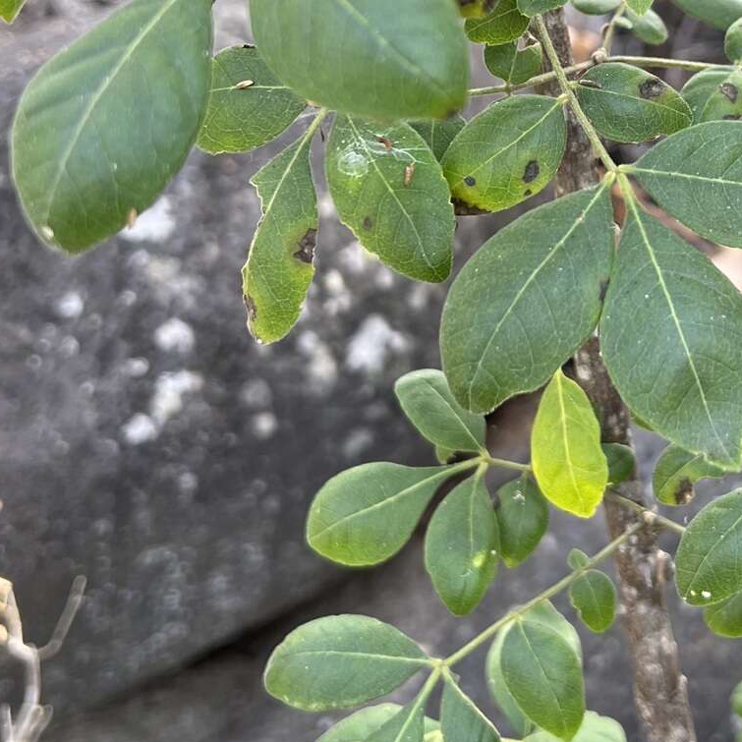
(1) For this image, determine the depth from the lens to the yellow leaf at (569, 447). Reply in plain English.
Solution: The camera is 29.3cm from the yellow leaf at (569, 447).
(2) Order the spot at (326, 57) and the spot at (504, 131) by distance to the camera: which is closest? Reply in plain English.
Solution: The spot at (326, 57) sits closer.
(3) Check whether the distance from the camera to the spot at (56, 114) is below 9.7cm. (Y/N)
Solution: N
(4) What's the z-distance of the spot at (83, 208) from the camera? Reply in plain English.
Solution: Somewhere near 22.1cm.
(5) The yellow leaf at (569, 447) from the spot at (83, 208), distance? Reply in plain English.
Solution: Straight line: 9.8cm.
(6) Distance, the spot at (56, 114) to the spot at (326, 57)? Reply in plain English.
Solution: I'd say 3.2cm.
